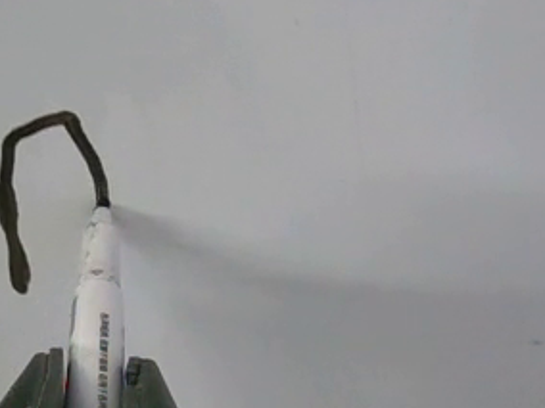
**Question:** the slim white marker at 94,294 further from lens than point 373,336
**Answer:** No.

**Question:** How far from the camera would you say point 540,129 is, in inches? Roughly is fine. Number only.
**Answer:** 8

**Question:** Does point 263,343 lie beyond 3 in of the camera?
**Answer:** Yes.

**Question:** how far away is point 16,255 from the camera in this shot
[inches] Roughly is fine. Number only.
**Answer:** 7

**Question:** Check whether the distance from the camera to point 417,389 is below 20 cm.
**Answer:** No.

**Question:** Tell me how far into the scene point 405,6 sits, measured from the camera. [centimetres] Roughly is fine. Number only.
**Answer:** 19

